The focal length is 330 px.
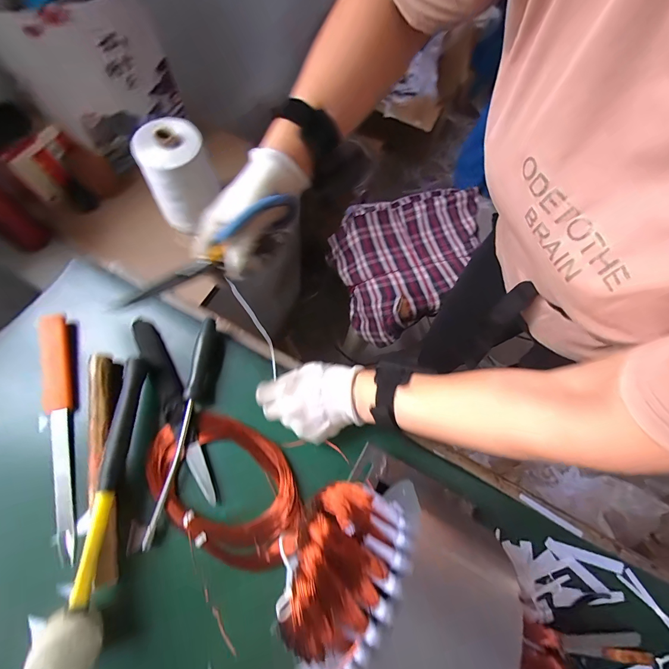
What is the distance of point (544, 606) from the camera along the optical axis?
14.08 inches

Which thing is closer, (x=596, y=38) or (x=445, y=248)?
(x=596, y=38)

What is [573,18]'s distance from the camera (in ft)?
0.557

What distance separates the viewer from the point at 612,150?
17.9 centimetres

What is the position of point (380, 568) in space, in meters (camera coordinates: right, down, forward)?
(0.029, 0.148, 0.210)

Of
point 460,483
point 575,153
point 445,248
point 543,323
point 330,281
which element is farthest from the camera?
point 330,281

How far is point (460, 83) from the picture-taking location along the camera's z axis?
1541 millimetres

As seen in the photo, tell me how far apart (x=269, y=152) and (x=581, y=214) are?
0.244 metres

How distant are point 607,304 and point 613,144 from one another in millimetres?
90

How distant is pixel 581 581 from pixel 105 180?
99.3 cm

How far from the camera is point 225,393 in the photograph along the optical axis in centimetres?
40.5

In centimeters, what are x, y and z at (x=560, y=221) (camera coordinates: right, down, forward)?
(14.7, -7.3, 21.6)

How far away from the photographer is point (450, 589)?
20.4 cm

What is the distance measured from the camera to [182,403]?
0.380 meters

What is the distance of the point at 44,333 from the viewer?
0.391 meters

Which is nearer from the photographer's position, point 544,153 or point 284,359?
point 544,153

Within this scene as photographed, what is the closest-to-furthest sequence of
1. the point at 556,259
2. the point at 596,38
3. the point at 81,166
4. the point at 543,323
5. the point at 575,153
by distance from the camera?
the point at 596,38, the point at 575,153, the point at 556,259, the point at 543,323, the point at 81,166

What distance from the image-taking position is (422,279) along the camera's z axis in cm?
79.2

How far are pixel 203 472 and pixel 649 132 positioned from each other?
1.452ft

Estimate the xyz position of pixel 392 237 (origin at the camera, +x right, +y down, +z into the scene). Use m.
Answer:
(0.145, -0.242, 0.831)

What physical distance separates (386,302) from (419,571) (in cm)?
61.9

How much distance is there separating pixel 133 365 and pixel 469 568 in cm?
36.7

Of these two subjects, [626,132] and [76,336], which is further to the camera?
[76,336]
